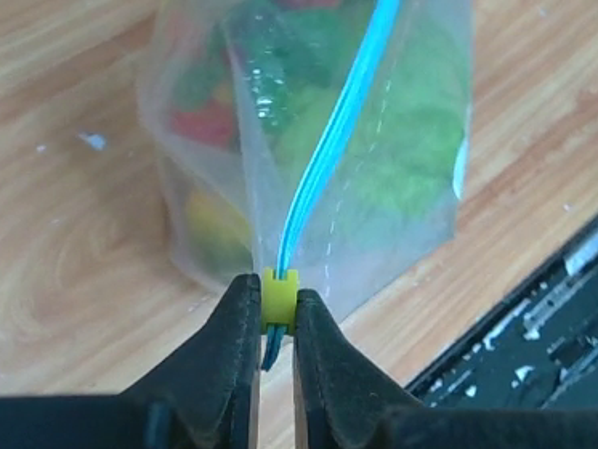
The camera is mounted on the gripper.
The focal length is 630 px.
### What's the camera's distance to the point at (440, 294)? Report lengths in meters. Reply in plain English.
0.41 m or so.

### Work out which of the point at (510, 400) and the point at (10, 32) is closer to the camera. Reply in plain English.
The point at (10, 32) is closer.

### What's nearer the camera in this picture, the point at (12, 58) or the point at (252, 318)? Reply in plain English.
The point at (252, 318), by the look of it.

